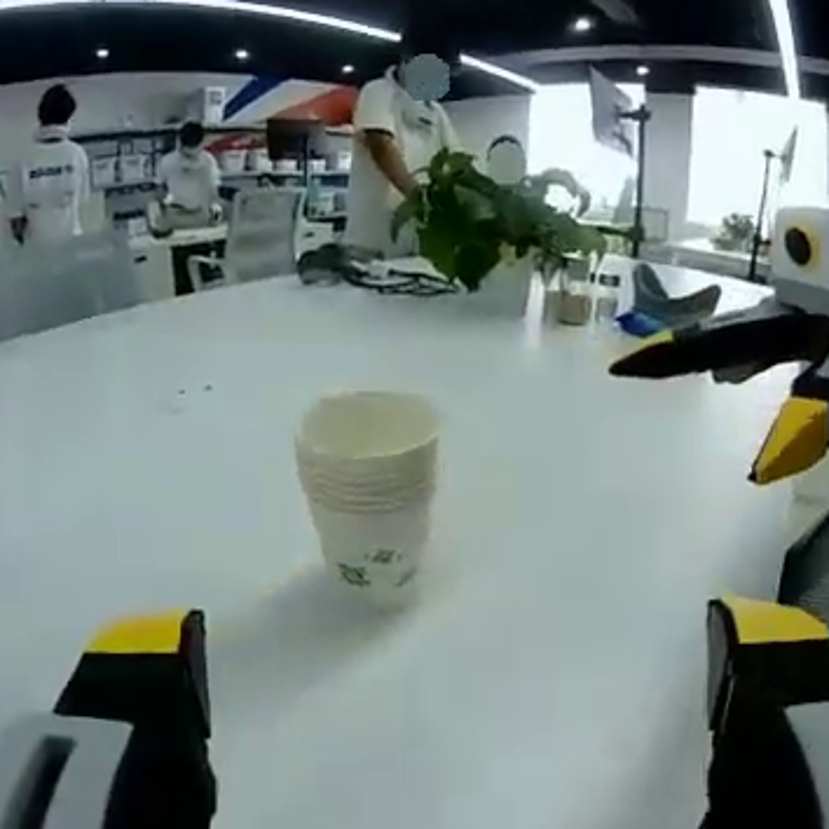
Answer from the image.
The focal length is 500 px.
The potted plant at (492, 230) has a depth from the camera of 32.5 inches.
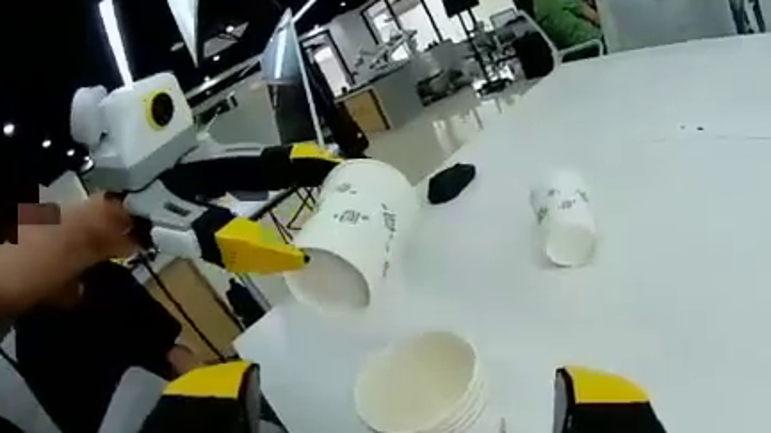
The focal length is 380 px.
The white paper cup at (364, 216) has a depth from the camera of 8.4 inches.
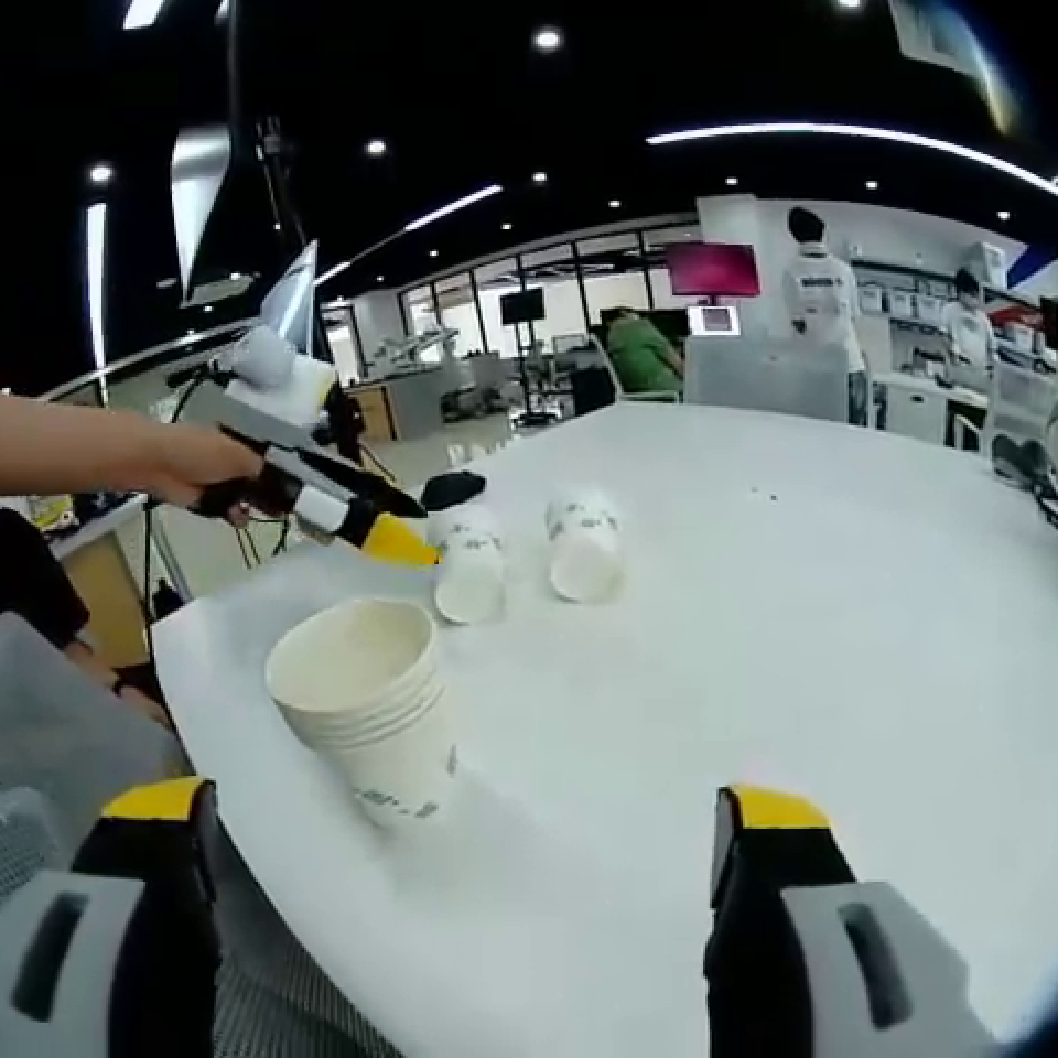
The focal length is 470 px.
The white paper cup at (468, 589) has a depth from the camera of 14.0 inches.
